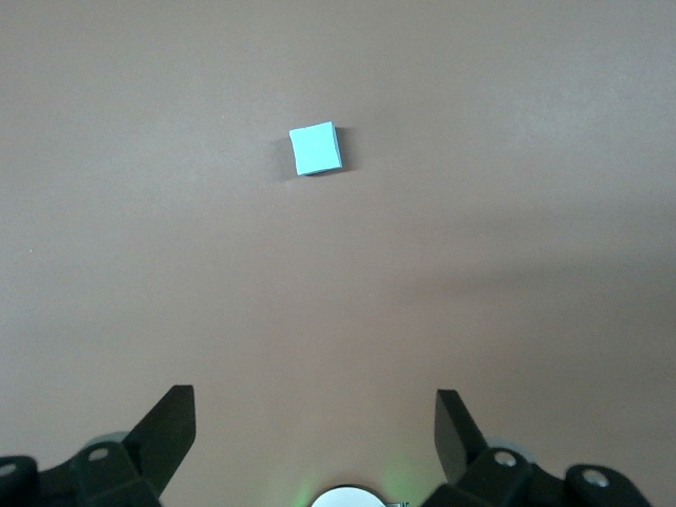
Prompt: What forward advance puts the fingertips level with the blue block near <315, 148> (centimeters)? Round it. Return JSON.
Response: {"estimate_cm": 39}

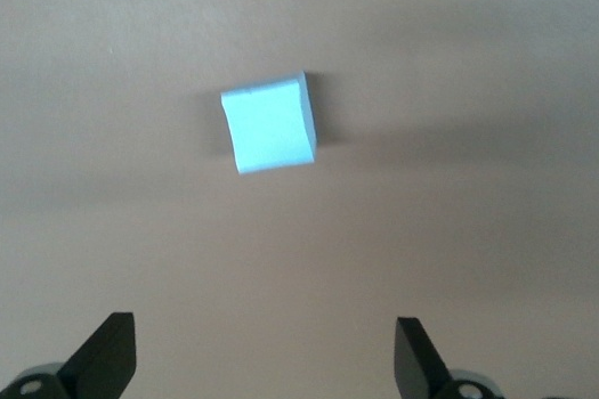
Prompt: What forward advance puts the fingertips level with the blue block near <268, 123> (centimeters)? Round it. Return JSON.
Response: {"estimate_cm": 16}

